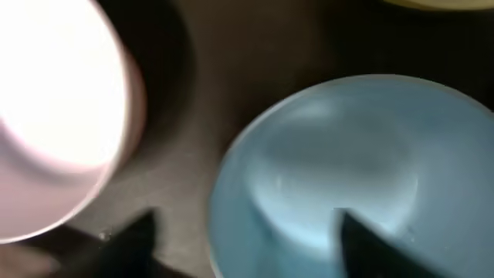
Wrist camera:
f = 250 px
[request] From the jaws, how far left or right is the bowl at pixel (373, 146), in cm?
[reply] 7.1 cm right
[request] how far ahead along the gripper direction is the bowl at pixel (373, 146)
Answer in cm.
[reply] 5.4 cm
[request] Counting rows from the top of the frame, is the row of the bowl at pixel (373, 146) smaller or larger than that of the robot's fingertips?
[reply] smaller
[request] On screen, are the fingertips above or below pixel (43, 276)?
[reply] above
